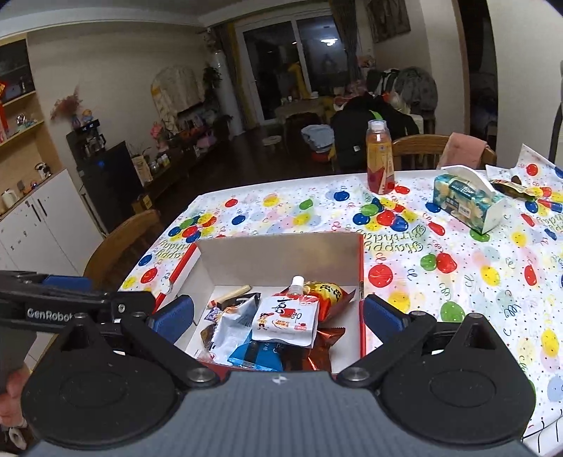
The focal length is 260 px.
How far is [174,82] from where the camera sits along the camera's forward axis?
3244mm

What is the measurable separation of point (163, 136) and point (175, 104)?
0.612 meters

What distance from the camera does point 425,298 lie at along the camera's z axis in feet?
1.189

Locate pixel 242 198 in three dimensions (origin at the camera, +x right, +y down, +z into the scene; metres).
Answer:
(-0.109, -0.110, 0.783)

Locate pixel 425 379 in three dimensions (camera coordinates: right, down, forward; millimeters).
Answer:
(35, 35, 49)

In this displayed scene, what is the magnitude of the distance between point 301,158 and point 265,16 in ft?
10.992

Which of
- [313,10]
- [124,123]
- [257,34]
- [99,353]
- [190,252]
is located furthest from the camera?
[257,34]

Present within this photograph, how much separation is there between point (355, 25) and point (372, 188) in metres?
4.691

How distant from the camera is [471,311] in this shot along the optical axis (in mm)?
311

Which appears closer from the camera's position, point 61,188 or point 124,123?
point 61,188

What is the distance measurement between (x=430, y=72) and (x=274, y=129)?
3213 millimetres

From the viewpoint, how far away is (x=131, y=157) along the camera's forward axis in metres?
2.458

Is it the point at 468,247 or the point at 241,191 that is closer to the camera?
the point at 468,247

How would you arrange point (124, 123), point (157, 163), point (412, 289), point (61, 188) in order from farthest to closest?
point (157, 163)
point (124, 123)
point (61, 188)
point (412, 289)

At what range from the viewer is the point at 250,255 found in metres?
0.434

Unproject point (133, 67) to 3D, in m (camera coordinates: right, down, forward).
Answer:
(-1.870, -2.157, 2.511)

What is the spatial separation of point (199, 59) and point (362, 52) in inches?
116.50

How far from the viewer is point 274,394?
5.0cm

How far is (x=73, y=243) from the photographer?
163.0 centimetres

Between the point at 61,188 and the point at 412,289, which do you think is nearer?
the point at 412,289

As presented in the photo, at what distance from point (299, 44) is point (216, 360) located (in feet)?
17.170

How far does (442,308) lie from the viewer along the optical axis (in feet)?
1.109

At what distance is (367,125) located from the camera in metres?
1.833
